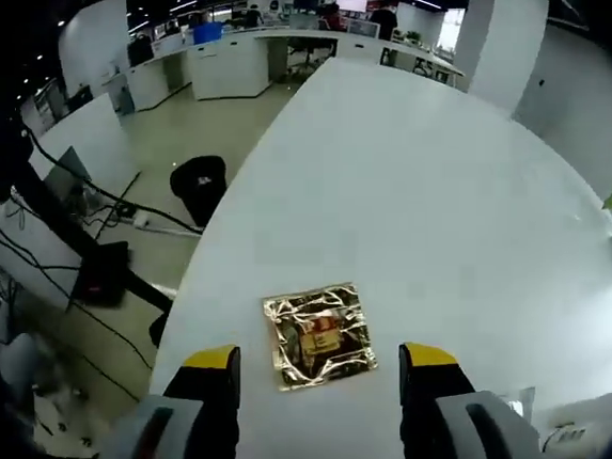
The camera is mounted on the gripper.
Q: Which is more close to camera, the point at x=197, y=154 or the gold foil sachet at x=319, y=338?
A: gold foil sachet at x=319, y=338
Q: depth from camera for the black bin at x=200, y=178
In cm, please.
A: 100.7
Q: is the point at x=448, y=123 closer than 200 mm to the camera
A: no
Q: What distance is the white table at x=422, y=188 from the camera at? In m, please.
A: 0.223
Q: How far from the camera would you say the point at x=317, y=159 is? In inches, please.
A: 9.6
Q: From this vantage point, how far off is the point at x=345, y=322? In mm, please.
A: 140
